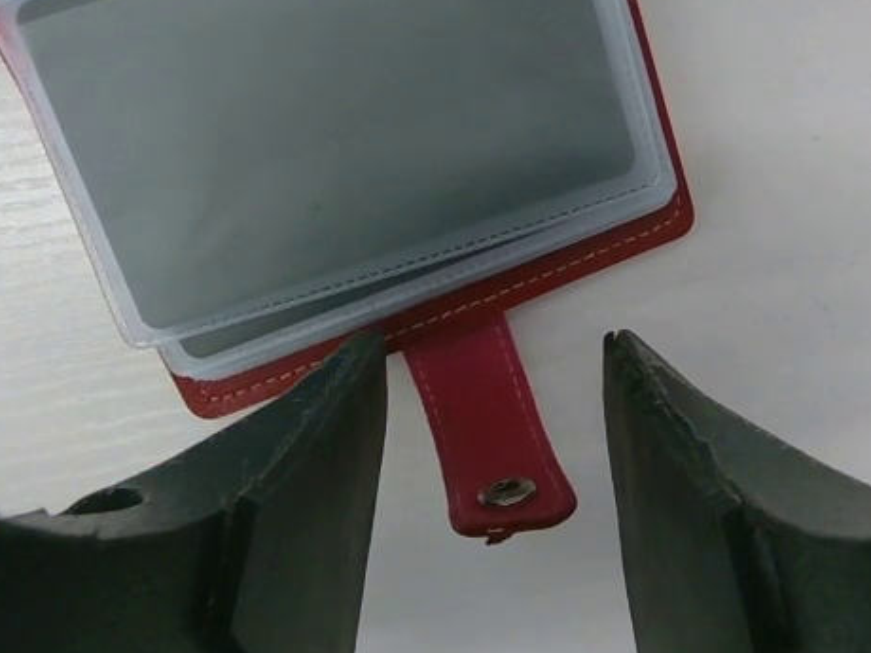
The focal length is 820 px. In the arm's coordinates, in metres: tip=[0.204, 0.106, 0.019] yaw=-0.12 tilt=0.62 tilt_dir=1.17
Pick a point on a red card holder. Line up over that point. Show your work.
Red card holder: pixel (508, 487)
Going straight down, the gripper lands at: (486, 330)
Gap right in the picture ≈ -0.001 m
Gap up in the picture ≈ -0.018 m
Picture right, in the arm's axes = (cos(yaw), sin(yaw)) = (cos(-0.12), sin(-0.12)) = (0.993, -0.120)
Picture up, in the arm's axes = (-sin(yaw), cos(yaw)) = (0.120, 0.993)
Move = gap right · picture right + gap up · picture up = -0.001 · (0.993, -0.120) + (-0.018) · (0.120, 0.993) = (-0.003, -0.018) m
Goal = tip + move = (0.204, 0.106) + (-0.003, -0.018) = (0.201, 0.088) m
Length of the move = √((-0.003)² + (-0.018)²) = 0.018 m
Already lined up (within 0.02 m)? 0.018 < 0.02, so yes
